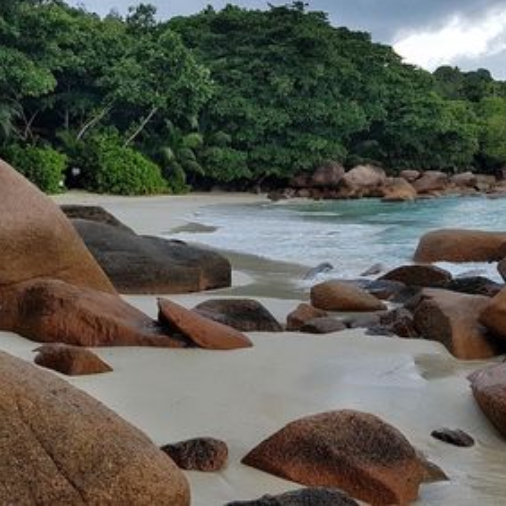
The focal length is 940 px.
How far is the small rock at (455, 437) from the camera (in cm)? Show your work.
Edges: (433, 429), (475, 443)
Physical span ≈ 19.7 cm
Span in the image = √((475 − 433)² + (443 − 429)²) = 44 px
Depth = focal length × physical span ÷ span in the image = 940 × 19.7 ÷ 44 = 420.9 cm
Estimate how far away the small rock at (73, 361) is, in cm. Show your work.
Edges: (33, 357), (112, 368)
Physical span ≈ 39.2 cm
Span in the image = √((112 − 33)² + (368 − 357)²) = 80 px
Depth = focal length × physical span ÷ span in the image = 940 × 39.2 ÷ 80 = 460.6 cm
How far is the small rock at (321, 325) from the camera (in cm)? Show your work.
Edges: (300, 329), (346, 324)
Physical span ≈ 32.9 cm
Span in the image = √((346 − 300)² + (329 − 324)²) = 46 px
Depth = focal length × physical span ÷ span in the image = 940 × 32.9 ÷ 46 = 672.3 cm
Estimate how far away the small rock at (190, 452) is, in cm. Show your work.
Edges: (160, 449), (228, 449)
Physical span ≈ 25.1 cm
Span in the image = 228 − 160 = 68 px
Depth = focal length × physical span ÷ span in the image = 940 × 25.1 ÷ 68 = 347.0 cm
